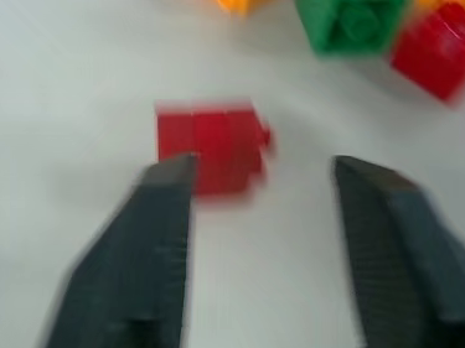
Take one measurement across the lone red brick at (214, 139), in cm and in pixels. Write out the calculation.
True span ~ 2.9 cm
Edges: (212, 106), (218, 199)
Span in the image = sqrt((218 - 212)**2 + (199 - 106)**2) = 93 px
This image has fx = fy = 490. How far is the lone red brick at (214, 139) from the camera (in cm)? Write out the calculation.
Distance = focal length * true span / span in the image = 490 * 2.9 / 93 = 15.3 cm
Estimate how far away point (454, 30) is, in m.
0.188
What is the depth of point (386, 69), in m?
0.200
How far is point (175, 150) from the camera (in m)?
0.143
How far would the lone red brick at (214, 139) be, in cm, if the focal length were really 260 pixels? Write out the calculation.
Distance = focal length * true span / span in the image = 260 * 2.9 / 93 = 8.1 cm
